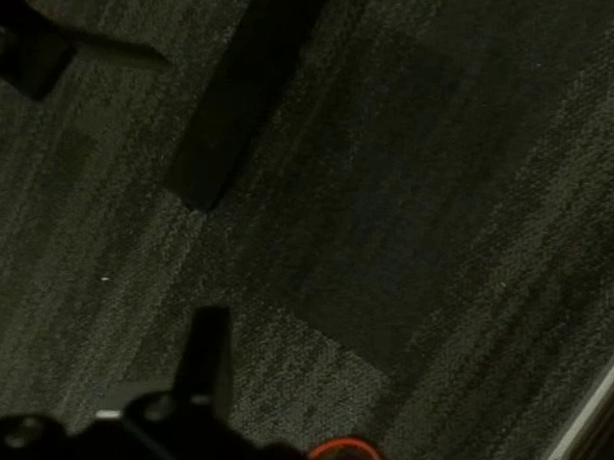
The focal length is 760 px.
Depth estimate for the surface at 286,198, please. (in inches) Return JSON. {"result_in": 35.7}
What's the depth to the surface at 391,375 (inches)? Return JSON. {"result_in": 35.8}
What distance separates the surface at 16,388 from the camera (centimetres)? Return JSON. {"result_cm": 104.4}
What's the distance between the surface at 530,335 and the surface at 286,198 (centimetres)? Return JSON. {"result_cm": 32.0}
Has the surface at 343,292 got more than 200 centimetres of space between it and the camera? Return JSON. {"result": false}
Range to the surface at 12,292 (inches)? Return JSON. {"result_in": 40.3}
